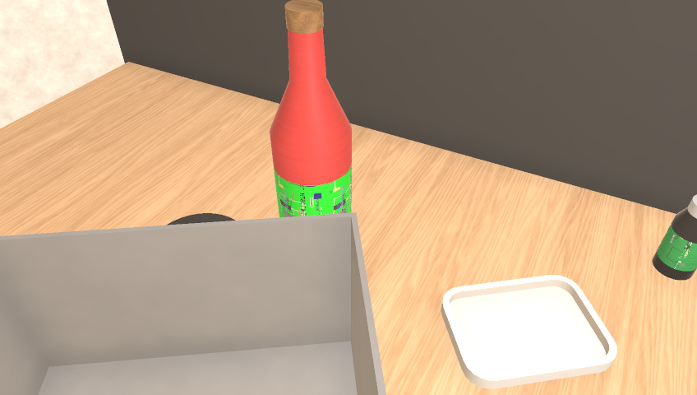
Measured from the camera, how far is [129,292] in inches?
17.61

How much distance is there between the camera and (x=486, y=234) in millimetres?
646

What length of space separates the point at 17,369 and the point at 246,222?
0.801ft

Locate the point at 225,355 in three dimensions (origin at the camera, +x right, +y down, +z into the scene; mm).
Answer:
(-120, 154, 511)

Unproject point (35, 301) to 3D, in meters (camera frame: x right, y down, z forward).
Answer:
(-0.265, 0.088, 0.443)

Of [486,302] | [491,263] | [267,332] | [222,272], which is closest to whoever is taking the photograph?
[222,272]

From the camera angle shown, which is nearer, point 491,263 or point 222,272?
point 222,272

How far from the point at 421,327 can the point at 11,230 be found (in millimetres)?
515

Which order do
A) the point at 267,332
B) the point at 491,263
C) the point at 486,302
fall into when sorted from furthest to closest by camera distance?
the point at 491,263 > the point at 486,302 > the point at 267,332

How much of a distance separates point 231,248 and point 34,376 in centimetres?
23.0

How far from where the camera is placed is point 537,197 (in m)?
0.701

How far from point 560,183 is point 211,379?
0.517m

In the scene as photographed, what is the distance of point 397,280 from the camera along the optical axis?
58.9 cm

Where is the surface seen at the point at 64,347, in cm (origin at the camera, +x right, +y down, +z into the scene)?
(-26.4, 13.9, 48.6)

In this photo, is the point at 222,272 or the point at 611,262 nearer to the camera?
the point at 222,272

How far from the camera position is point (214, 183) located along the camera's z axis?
2.373ft

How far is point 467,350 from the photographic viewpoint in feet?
1.688

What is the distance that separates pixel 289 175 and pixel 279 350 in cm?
17.5

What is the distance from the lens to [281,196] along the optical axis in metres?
0.506

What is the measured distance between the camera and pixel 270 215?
2.209 ft

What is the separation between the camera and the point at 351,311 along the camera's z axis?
0.486m

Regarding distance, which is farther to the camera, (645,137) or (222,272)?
(645,137)

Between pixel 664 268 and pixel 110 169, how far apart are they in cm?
72.4
